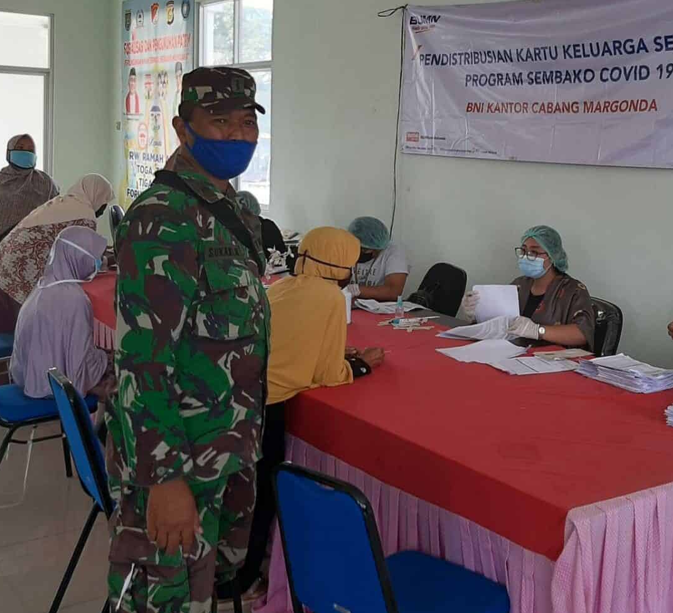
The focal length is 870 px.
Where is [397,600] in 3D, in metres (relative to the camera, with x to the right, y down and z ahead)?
(0.13, 0.63, 1.88)

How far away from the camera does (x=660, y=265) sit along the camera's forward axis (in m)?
3.88

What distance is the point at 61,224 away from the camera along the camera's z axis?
4.15 metres

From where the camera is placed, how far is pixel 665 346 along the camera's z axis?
153 inches

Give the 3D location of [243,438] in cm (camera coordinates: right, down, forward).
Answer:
(-18, 26, 169)

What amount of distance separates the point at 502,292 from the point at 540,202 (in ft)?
4.24

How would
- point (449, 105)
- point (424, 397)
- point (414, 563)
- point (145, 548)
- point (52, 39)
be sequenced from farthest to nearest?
point (52, 39), point (449, 105), point (424, 397), point (414, 563), point (145, 548)

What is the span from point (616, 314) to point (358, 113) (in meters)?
2.61

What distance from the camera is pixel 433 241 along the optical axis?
517 cm

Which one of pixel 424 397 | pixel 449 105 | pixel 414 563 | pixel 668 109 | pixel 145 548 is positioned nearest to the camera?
pixel 145 548

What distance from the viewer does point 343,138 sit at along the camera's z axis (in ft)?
19.1

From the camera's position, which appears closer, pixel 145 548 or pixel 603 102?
pixel 145 548

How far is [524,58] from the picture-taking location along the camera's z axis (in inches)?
173

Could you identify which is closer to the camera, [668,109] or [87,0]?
[668,109]

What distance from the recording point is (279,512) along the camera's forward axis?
185cm

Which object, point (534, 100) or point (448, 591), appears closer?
point (448, 591)

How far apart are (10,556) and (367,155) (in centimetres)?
347

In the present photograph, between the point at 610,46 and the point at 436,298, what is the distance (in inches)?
57.3

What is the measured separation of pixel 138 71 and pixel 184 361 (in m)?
7.50

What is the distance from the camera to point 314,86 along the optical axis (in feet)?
19.9

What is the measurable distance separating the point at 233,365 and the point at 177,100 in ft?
21.1

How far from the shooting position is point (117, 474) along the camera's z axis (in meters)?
1.69

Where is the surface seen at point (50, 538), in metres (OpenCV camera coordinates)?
(-1.02, 0.83, 3.12)
